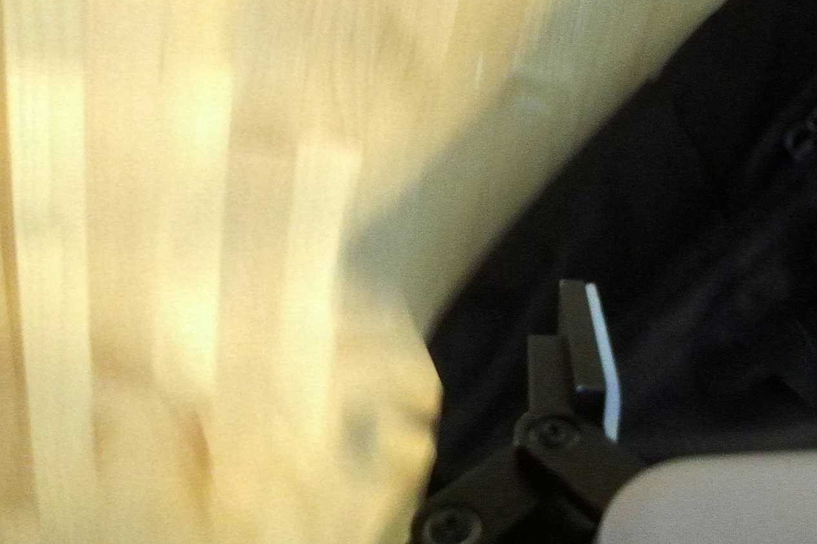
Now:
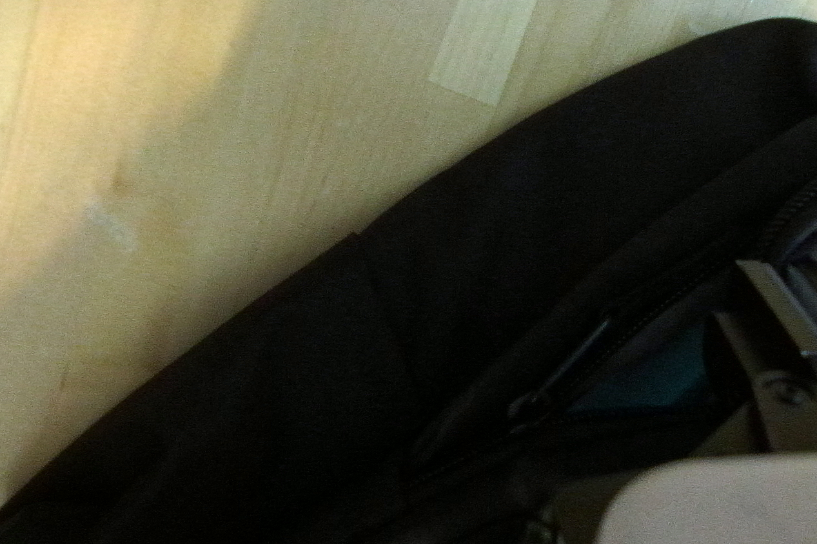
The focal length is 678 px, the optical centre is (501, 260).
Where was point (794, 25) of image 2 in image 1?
out of view
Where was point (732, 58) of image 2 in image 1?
out of view
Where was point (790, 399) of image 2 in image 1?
on the gripper
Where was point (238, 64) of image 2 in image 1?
out of view
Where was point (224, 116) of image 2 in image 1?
out of view
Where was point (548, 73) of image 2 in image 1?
out of view
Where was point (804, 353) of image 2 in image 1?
on the gripper
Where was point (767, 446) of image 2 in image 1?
on the gripper
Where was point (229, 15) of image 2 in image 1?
out of view
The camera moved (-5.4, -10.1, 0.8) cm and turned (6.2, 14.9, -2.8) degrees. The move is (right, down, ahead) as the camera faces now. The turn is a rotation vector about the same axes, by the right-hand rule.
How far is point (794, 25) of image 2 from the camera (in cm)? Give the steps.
Match in image 1: out of view, so can't triangulate
Estimated depth: about 26.8 cm
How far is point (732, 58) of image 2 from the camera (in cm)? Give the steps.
Match in image 1: out of view, so can't triangulate
Estimated depth: about 26.2 cm
